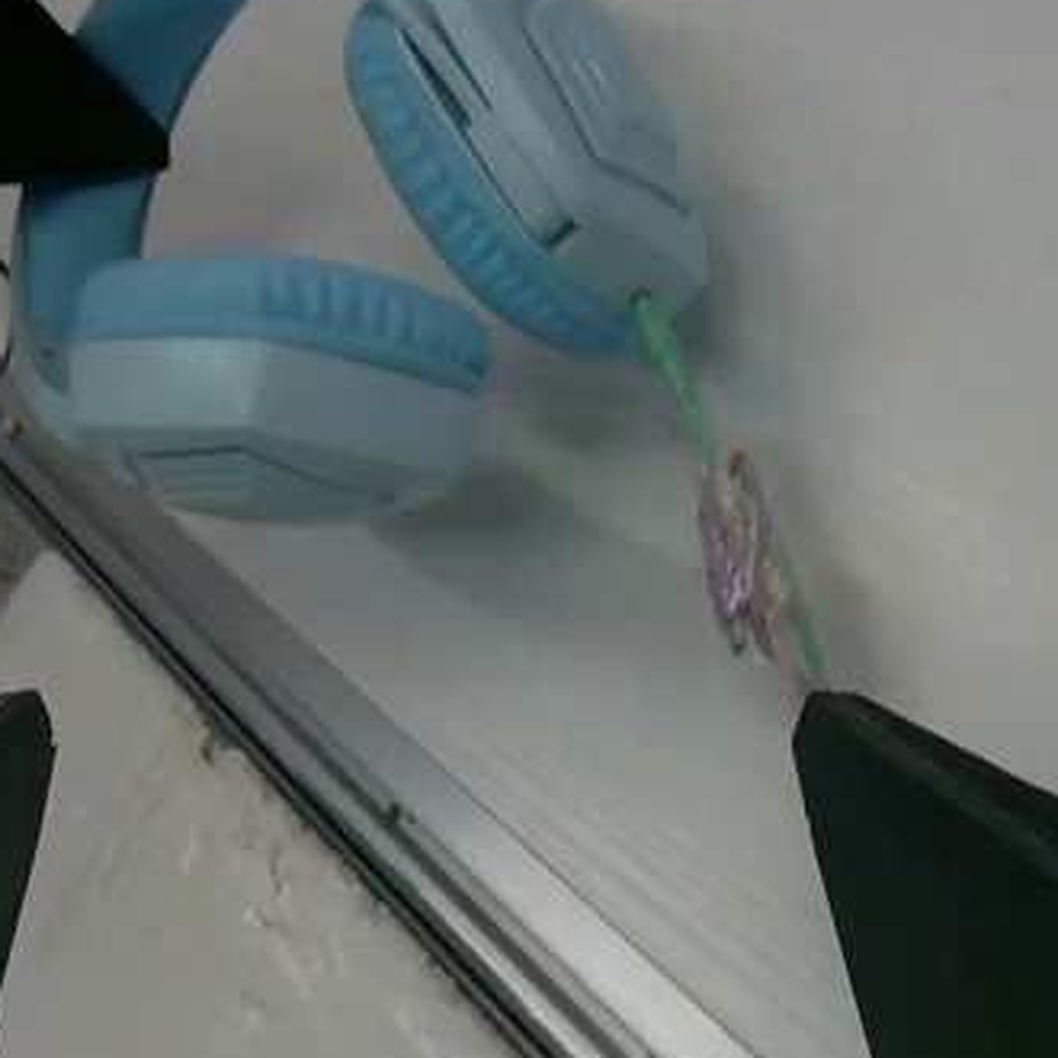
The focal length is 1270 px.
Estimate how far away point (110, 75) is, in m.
0.382
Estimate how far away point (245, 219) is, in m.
0.514
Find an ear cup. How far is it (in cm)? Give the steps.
Pixel: (466, 219)
Edges: (347, 53), (593, 357)
Size in pixels = √((593 − 347)² + (357 − 53)²) = 391 px
Real size ≈ 9.5 cm
Depth = focal length × real size / size in pixels = 1270 × 9.5 / 391 = 30.9 cm
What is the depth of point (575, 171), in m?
0.284
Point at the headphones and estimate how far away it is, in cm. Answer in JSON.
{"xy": [245, 386], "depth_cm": 26.2}
